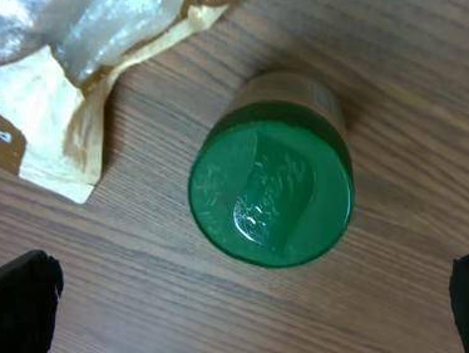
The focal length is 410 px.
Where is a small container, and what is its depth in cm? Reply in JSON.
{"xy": [271, 179], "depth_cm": 15.5}
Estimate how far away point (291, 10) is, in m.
0.214
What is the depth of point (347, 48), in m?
0.217
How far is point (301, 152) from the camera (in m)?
0.150
